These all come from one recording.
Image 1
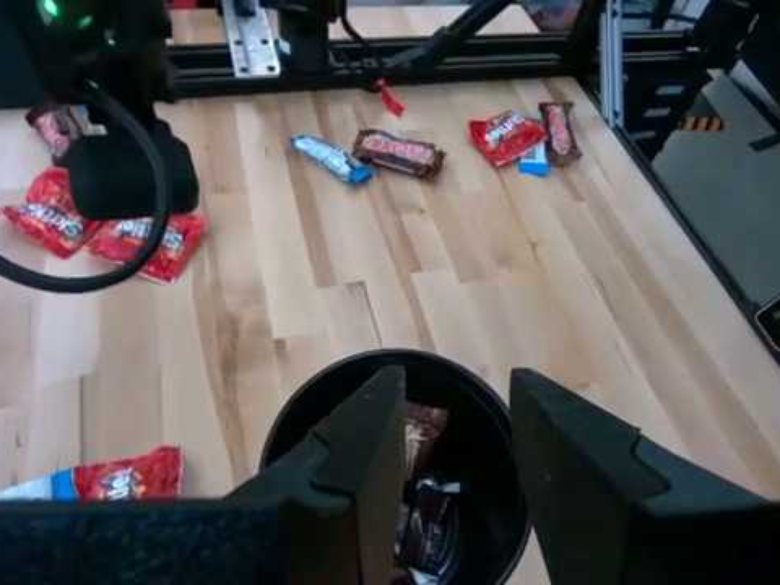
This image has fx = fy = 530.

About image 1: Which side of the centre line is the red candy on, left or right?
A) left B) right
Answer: A
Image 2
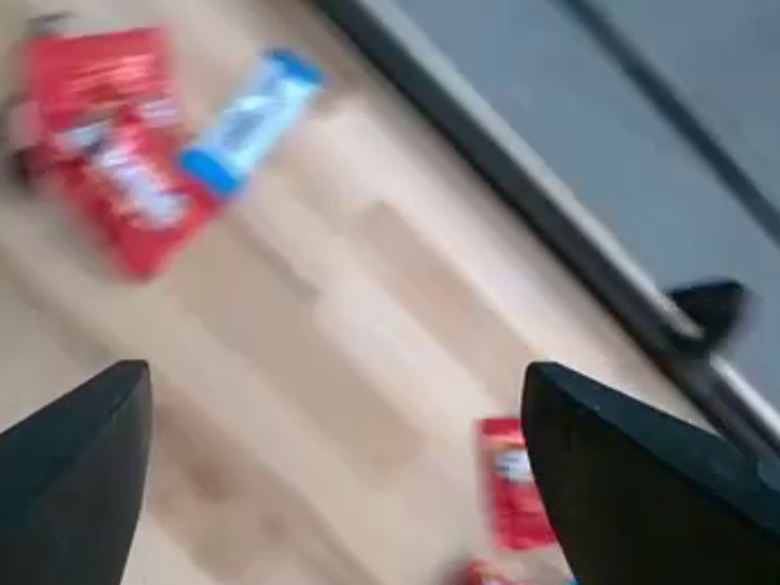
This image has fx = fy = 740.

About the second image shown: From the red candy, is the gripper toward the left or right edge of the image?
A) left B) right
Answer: A
